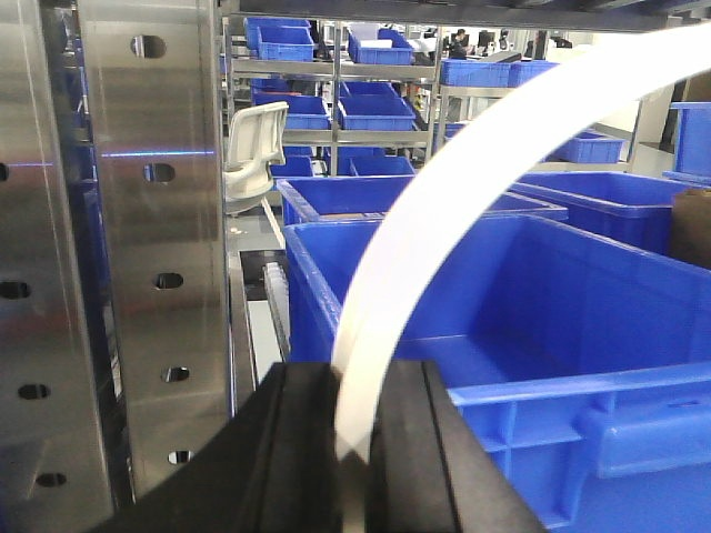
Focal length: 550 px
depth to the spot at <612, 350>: 55.3 centimetres.
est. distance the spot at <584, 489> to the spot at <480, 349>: 39.6 centimetres.
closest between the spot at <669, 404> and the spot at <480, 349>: The spot at <669, 404>.
